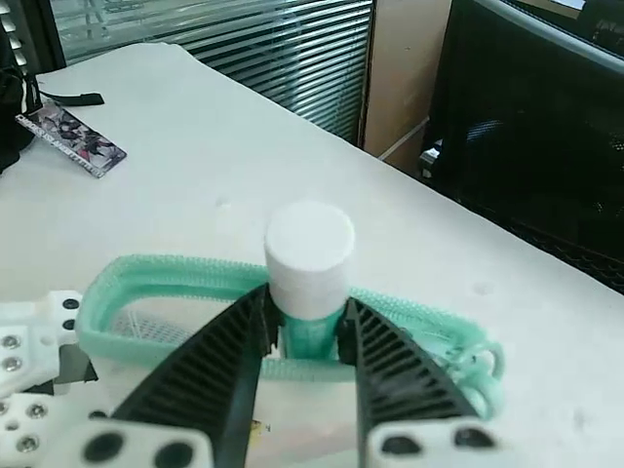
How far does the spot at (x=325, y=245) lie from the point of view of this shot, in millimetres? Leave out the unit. 118
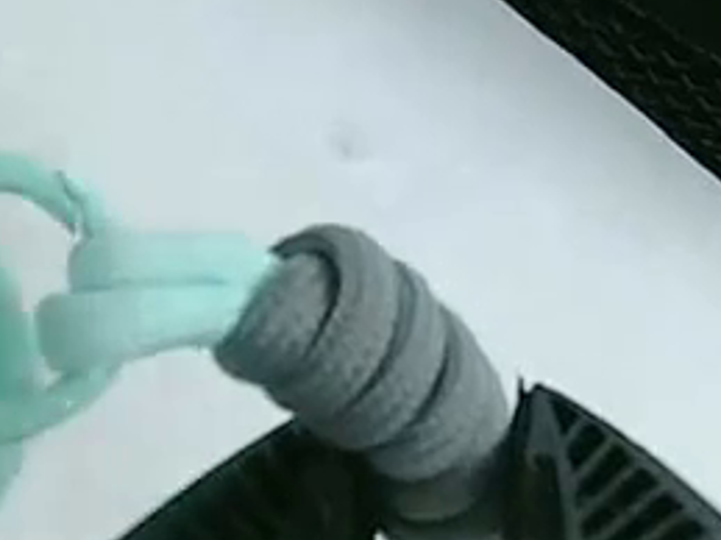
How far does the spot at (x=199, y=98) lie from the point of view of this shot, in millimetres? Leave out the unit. 391
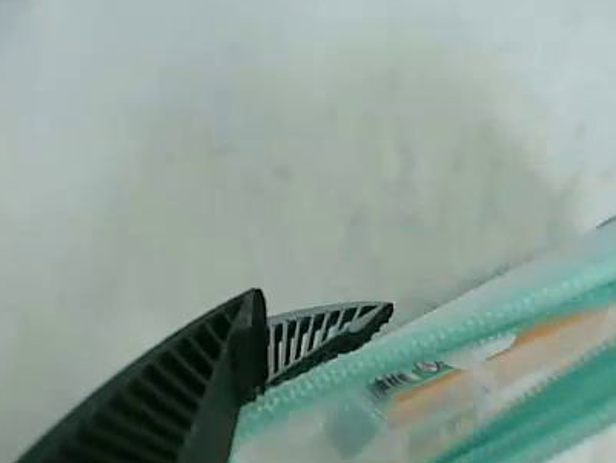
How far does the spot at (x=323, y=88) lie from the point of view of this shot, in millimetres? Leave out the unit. 362
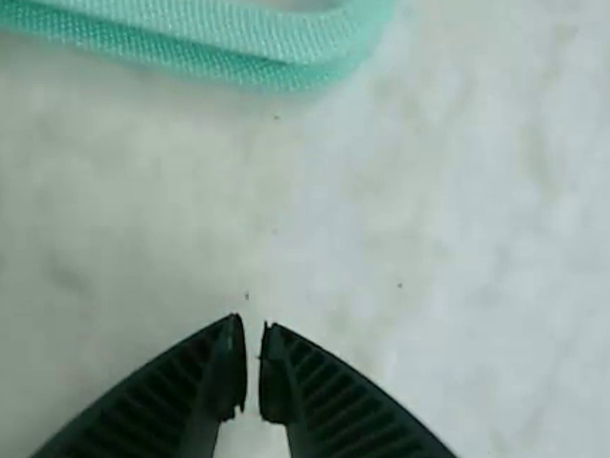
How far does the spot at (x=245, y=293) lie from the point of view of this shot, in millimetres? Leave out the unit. 167
